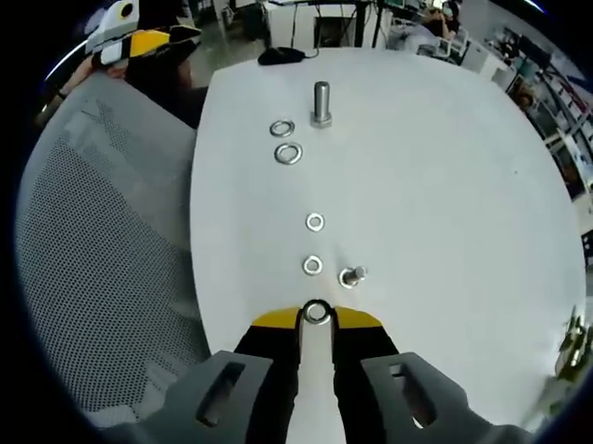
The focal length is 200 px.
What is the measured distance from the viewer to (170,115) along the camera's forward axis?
0.220 meters

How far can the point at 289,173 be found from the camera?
0.228 m

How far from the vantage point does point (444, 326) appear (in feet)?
0.518

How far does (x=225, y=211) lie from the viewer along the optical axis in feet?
0.703

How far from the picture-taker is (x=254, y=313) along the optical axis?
174 millimetres

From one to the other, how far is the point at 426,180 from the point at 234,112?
31.7cm

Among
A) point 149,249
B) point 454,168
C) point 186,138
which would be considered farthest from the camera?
point 186,138

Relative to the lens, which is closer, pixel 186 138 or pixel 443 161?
pixel 443 161

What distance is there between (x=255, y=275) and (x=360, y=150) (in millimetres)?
198

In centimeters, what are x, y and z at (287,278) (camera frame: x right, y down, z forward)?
(-2.1, 5.7, 18.6)

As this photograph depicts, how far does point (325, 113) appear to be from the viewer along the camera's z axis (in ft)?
0.766

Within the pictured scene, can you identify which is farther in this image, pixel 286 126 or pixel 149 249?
pixel 286 126

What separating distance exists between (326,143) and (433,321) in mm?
253

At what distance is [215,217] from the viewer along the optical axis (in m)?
0.212

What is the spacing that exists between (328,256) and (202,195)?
17.4cm

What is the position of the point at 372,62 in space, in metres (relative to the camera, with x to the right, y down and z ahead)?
(0.156, -0.391, 0.344)

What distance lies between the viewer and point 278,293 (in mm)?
181
